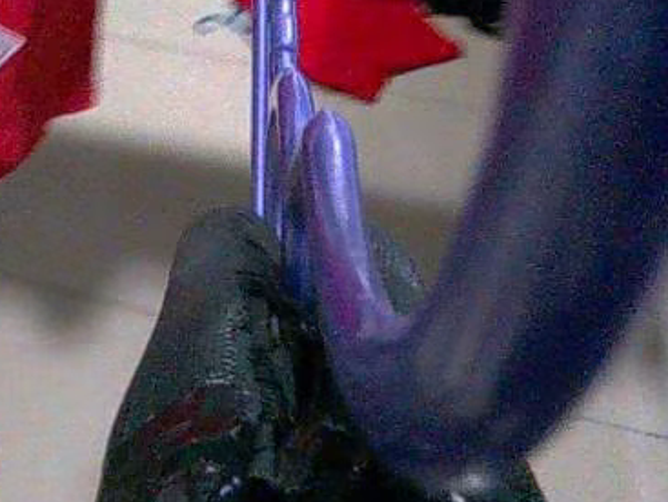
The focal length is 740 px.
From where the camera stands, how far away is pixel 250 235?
0.265 feet

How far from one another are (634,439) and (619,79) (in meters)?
1.016

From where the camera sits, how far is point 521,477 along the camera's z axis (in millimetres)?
66

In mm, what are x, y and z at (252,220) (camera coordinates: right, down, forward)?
(-9, -3, 85)

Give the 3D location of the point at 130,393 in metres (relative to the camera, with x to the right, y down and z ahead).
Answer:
(-0.018, 0.013, 0.065)

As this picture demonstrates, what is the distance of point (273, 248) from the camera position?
0.269 feet

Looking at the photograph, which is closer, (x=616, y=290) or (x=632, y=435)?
(x=616, y=290)

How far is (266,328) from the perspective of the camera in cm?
6.7

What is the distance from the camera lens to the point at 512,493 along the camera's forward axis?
6.5cm

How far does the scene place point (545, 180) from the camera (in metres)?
0.053

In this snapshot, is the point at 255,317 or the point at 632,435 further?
the point at 632,435

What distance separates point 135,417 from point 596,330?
36 mm

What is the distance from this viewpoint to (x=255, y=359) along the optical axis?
6.3 cm

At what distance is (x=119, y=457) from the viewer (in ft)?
0.196

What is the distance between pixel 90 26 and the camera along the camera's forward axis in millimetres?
338

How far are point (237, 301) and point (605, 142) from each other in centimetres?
3.4

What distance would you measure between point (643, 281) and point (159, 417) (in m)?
0.037

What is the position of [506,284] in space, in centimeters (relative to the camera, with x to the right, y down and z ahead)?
(1.2, 0.2, 5.5)

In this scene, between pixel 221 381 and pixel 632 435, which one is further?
pixel 632 435
